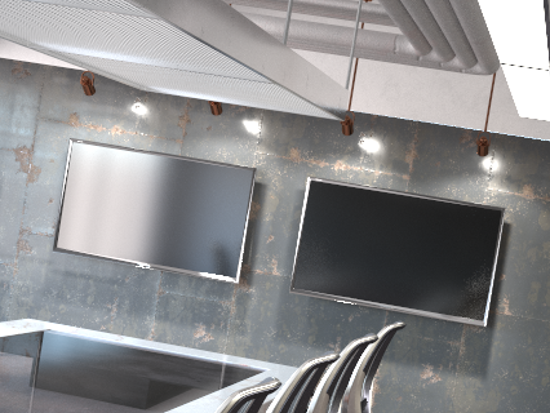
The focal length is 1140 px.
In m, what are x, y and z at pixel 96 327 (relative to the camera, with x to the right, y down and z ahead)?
(-1.49, 1.02, 9.85)

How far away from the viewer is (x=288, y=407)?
4331 millimetres

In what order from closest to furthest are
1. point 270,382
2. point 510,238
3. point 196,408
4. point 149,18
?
point 270,382, point 149,18, point 196,408, point 510,238

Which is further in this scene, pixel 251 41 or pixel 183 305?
pixel 183 305

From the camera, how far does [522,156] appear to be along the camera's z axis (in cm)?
900

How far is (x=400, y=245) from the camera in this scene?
29.8ft

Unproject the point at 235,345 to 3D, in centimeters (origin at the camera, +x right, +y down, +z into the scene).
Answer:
(-32, 115, 953)

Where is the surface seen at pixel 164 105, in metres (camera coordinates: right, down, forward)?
(-0.90, -0.84, 9.76)

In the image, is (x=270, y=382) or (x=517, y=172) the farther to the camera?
(x=517, y=172)

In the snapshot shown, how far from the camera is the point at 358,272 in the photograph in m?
9.17

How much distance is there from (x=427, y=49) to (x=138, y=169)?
3.27 m

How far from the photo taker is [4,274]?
33.0 feet

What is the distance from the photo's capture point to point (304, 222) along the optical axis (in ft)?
30.5

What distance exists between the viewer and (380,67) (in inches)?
367

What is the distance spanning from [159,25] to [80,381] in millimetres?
1819

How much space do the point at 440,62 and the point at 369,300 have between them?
7.70ft

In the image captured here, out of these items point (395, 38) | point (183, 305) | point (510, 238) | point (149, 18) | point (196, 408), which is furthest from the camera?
point (183, 305)

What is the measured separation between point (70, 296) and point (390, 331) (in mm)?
4411

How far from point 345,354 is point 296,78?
1.59 meters

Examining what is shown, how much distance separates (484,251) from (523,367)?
986mm

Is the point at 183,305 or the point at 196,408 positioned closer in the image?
the point at 196,408

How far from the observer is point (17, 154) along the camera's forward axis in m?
10.1

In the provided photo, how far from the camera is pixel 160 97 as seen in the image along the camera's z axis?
32.1ft
